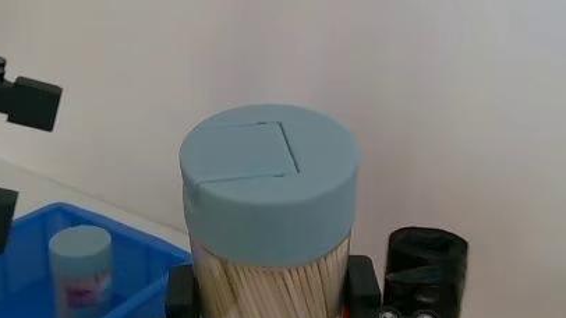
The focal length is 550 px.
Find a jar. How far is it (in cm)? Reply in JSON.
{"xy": [268, 172], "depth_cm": 13.5}
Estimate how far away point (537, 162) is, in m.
0.423
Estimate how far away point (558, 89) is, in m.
0.403
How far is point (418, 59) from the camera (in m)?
0.452
